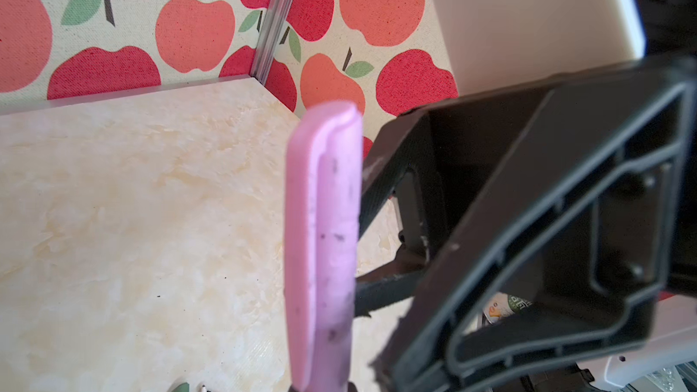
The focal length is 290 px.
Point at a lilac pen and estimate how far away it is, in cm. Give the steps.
Pixel: (319, 351)
Opposite edges: (285, 295), (354, 299)
Span in the image = √((354 − 285)² + (299 − 295)²) = 69 px
True span ≈ 1.4 cm
Distance from the camera = focal length × true span / span in the image = 290 × 1.4 / 69 = 5.9 cm
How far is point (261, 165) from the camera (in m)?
0.531
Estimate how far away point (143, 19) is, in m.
0.466
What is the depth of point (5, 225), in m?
0.291
